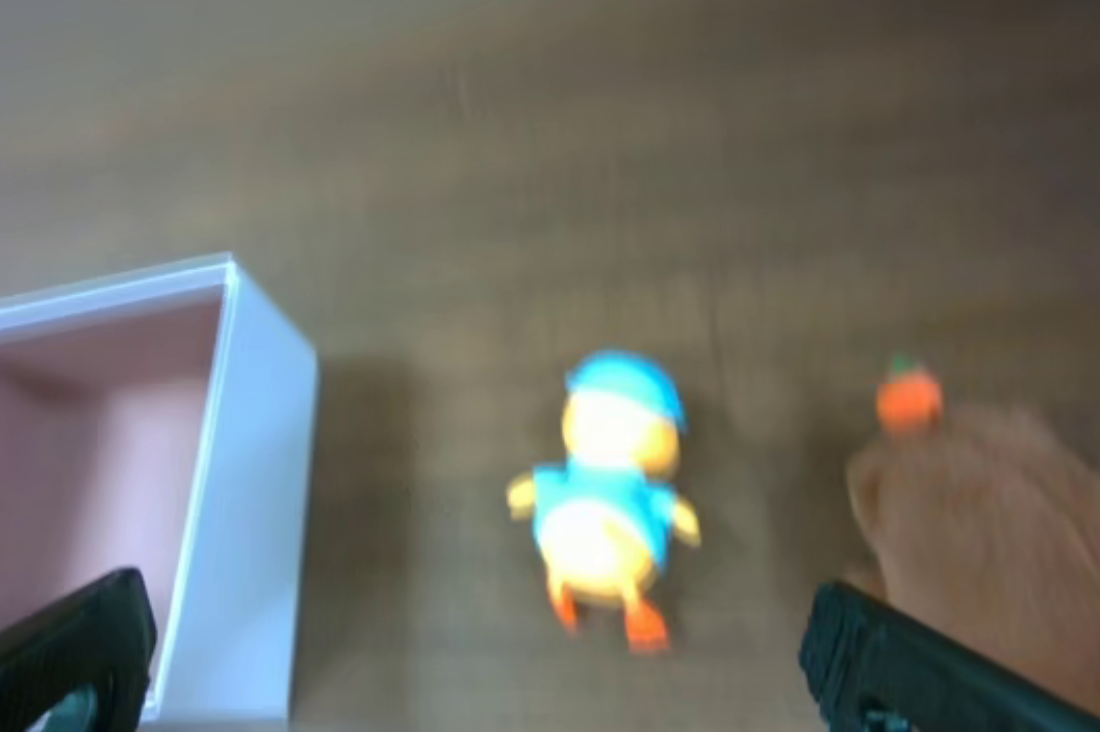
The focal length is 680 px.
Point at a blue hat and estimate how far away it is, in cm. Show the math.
Location: (617, 372)
Opposite edges: (580, 365), (679, 398)
Apparent size = √((679 - 580)² + (398 - 365)²) = 104 px
Physical size ≈ 4.5 cm
Distance from the camera = focal length · physical size / apparent size = 680 · 4.5 / 104 = 29.4 cm
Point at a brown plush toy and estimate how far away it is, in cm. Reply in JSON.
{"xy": [1015, 544], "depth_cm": 19.6}
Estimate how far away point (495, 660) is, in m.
0.290
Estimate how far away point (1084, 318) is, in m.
0.305
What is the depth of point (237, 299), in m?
0.312
